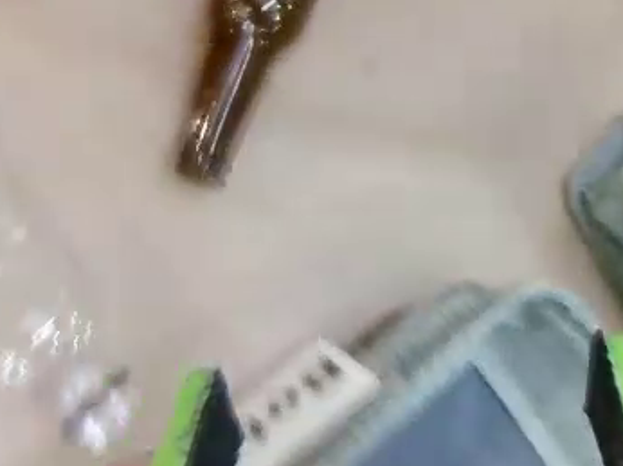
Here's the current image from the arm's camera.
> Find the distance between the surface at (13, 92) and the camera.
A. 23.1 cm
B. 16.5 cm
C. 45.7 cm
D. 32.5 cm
D. 32.5 cm
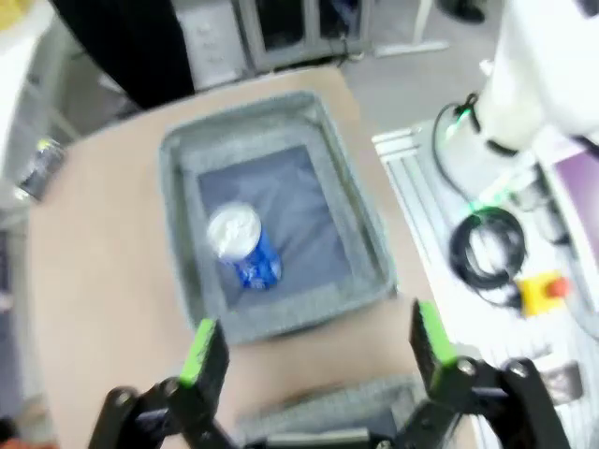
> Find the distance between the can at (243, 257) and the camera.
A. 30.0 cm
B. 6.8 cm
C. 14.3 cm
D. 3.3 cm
A. 30.0 cm
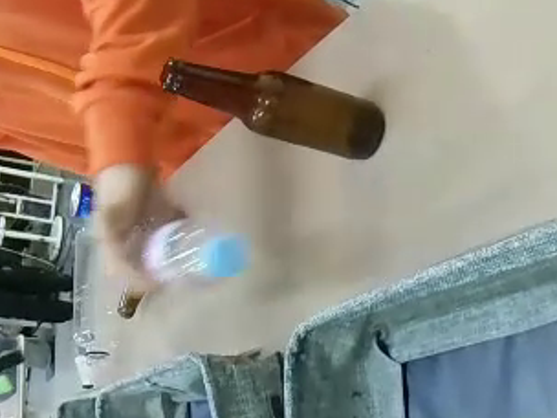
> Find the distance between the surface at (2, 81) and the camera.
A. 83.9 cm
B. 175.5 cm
A. 83.9 cm
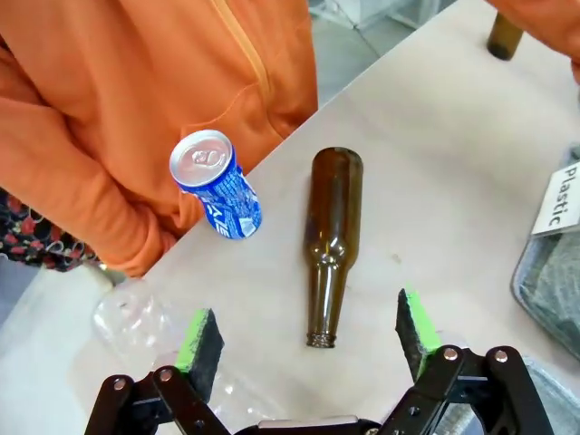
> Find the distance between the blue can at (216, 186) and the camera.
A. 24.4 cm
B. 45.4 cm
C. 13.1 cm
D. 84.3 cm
A. 24.4 cm
